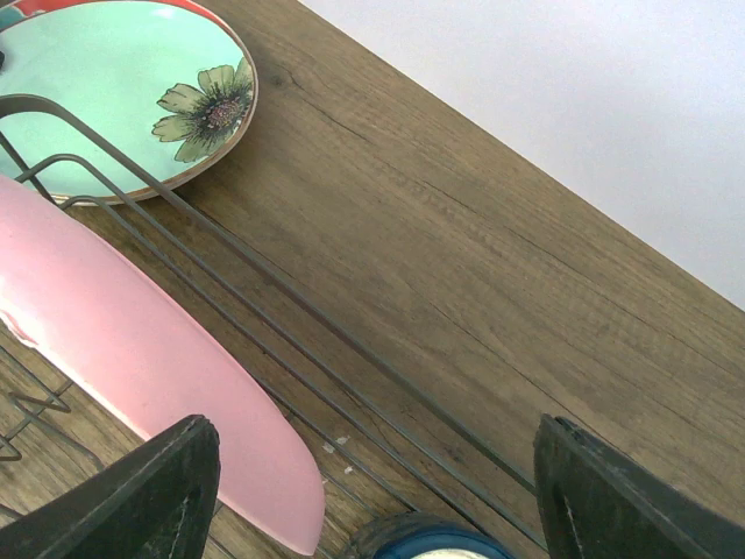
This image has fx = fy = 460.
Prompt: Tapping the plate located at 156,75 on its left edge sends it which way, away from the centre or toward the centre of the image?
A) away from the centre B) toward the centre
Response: B

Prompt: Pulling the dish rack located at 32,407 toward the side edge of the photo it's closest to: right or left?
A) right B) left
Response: B

